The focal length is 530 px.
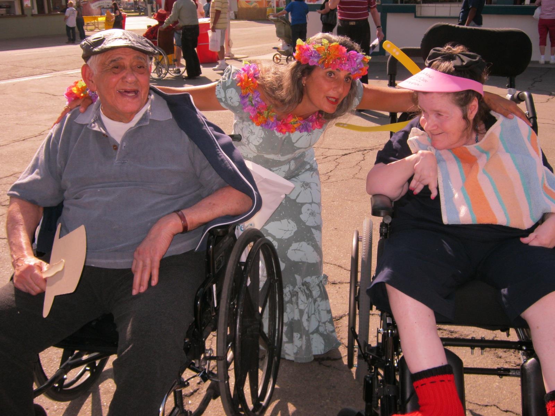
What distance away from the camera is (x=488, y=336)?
2955 mm

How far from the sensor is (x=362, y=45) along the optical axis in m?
7.76

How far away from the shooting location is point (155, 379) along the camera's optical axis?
1700 mm

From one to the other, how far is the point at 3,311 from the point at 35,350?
0.18 meters

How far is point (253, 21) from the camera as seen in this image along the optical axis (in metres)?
30.6

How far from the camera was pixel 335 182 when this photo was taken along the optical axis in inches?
199

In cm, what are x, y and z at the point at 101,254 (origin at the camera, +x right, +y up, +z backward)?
(-71, -19, -212)

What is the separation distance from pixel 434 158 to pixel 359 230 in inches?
77.2

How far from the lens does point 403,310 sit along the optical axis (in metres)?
1.87

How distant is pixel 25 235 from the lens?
210 cm

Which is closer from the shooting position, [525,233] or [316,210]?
[525,233]

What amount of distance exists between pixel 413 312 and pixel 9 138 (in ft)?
19.6

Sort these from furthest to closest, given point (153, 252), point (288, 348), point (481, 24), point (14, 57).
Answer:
point (14, 57)
point (481, 24)
point (288, 348)
point (153, 252)

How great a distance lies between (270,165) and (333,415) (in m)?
1.32

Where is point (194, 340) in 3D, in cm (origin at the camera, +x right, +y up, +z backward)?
(-31, -49, -195)

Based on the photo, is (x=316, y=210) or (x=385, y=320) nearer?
(x=385, y=320)

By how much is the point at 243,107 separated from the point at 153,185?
0.83 metres

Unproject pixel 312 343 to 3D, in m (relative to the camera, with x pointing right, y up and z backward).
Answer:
(0.18, -0.72, -2.79)

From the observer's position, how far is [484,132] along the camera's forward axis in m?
2.35

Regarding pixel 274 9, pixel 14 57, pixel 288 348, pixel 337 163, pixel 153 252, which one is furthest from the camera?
pixel 274 9

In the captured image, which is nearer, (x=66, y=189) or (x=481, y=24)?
(x=66, y=189)

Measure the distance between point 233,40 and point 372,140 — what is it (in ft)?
44.7

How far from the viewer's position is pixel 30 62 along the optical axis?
42.8ft
